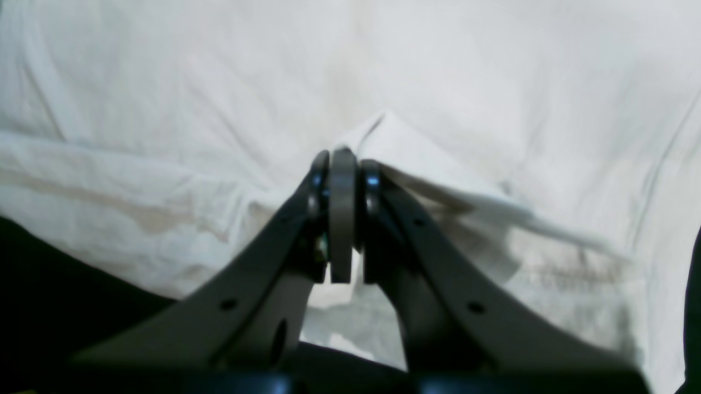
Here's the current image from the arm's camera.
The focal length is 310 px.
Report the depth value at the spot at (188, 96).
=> 22.3cm.
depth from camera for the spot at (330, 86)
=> 19.4cm.
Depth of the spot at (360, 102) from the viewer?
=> 18.9cm.
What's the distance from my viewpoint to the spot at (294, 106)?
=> 20.2cm.
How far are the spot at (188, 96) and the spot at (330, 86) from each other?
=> 11.0cm.
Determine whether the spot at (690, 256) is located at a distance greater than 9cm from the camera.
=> Yes.
